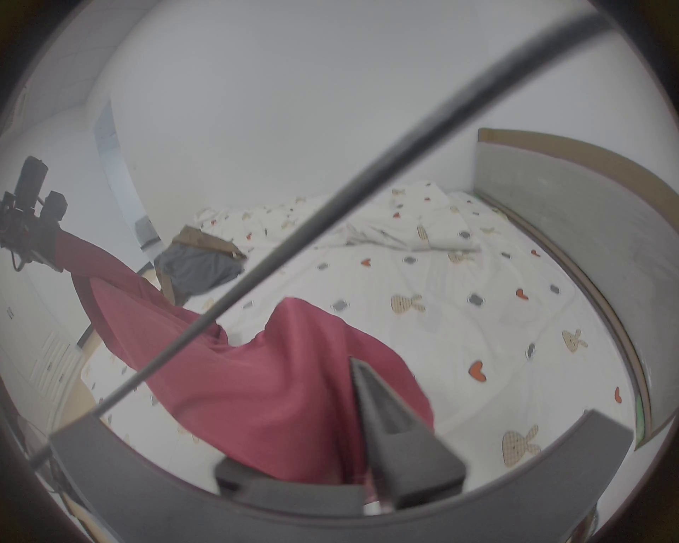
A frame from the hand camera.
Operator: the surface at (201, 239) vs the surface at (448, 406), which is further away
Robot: the surface at (201, 239)
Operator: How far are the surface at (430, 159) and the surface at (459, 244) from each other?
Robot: around 28.6 inches
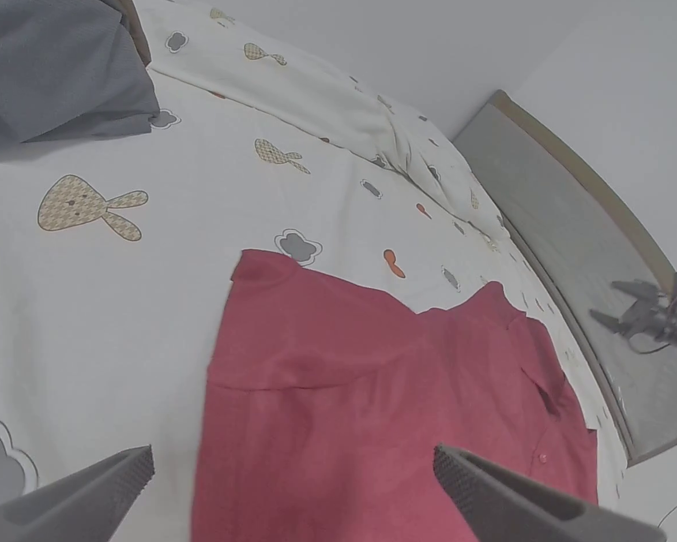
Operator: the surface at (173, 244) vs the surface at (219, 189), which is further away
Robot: the surface at (219, 189)
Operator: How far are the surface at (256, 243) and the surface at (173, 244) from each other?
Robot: around 2.9 inches
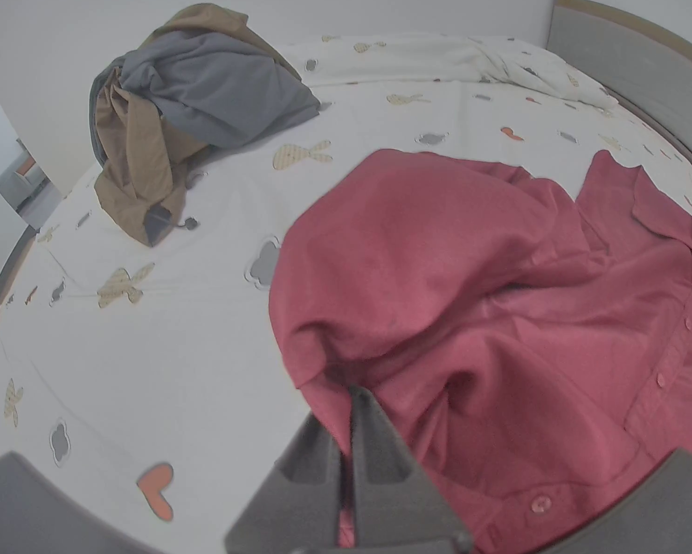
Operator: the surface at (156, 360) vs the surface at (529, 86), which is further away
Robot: the surface at (529, 86)
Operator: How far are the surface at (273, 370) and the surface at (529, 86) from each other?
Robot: around 31.9 inches
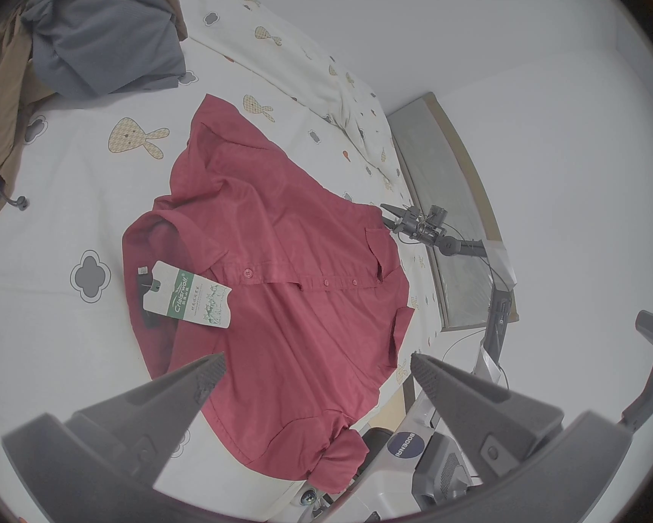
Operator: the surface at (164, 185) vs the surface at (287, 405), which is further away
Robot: the surface at (287, 405)
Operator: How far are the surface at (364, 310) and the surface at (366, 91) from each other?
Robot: around 44.3 inches
